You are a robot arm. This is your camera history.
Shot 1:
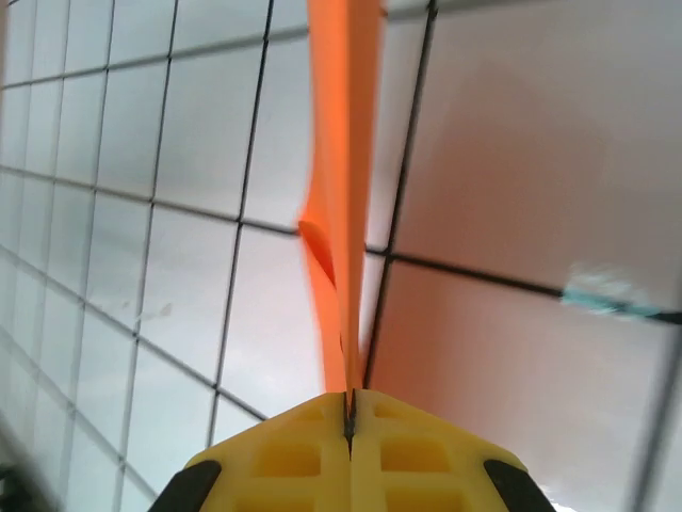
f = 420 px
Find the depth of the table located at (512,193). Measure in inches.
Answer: 5.8 inches
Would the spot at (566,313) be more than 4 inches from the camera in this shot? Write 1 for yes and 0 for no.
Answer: 1
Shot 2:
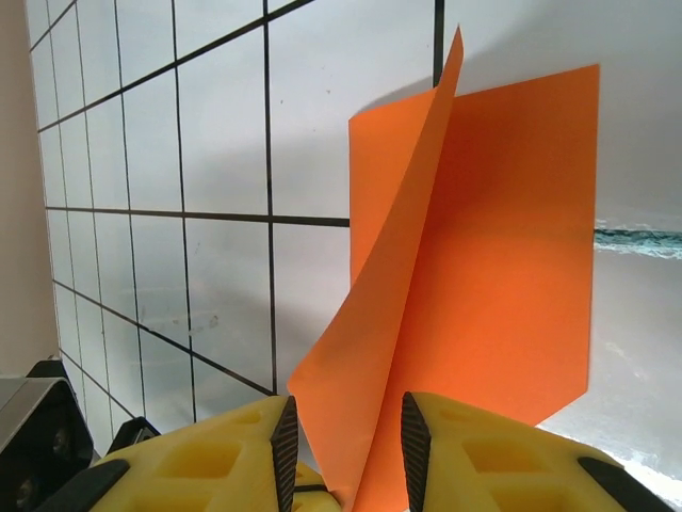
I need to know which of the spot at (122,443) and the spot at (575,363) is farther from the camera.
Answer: the spot at (122,443)
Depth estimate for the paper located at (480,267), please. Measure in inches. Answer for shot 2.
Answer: 5.7 inches
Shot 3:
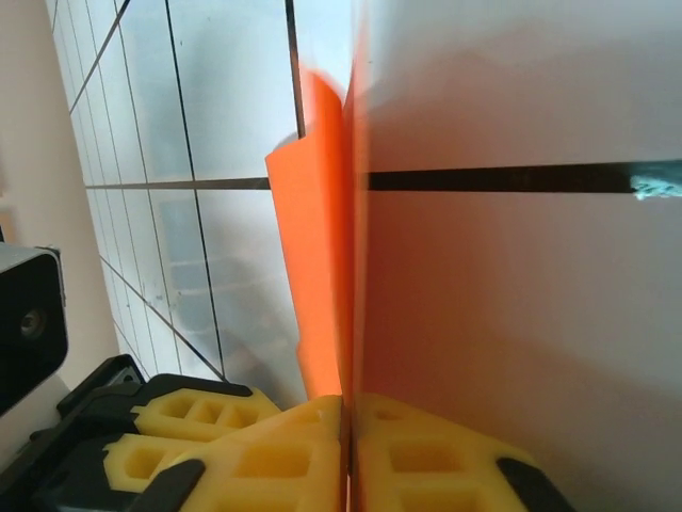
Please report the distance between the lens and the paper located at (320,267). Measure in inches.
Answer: 4.6 inches
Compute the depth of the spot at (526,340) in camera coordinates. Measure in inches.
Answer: 2.8 inches
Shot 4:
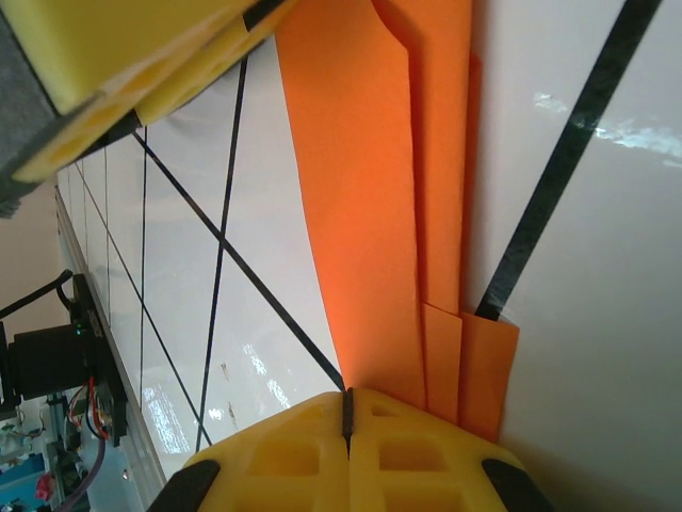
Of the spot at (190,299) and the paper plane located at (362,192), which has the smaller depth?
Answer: the paper plane located at (362,192)
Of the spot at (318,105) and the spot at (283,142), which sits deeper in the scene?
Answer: the spot at (283,142)
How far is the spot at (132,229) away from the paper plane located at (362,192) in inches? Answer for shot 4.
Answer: 8.7 inches
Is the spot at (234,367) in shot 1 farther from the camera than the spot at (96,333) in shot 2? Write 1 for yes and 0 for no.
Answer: 0
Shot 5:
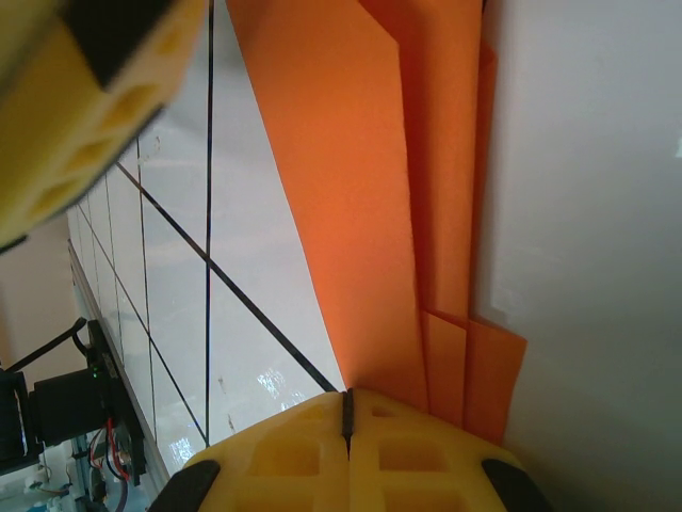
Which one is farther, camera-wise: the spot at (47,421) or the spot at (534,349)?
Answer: the spot at (47,421)
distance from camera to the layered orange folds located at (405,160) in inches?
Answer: 2.7 inches
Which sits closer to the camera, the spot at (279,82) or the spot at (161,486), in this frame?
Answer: the spot at (279,82)
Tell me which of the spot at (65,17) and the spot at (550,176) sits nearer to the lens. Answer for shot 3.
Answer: the spot at (550,176)
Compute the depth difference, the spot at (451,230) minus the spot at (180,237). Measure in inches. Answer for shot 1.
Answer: -4.5 inches
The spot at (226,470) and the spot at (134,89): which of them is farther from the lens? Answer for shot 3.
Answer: the spot at (134,89)
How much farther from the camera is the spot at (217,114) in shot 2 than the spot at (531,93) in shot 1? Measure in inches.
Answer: 4.2 inches
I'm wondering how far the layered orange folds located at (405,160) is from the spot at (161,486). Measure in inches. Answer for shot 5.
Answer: 13.6 inches
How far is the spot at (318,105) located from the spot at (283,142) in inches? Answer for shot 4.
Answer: 1.0 inches
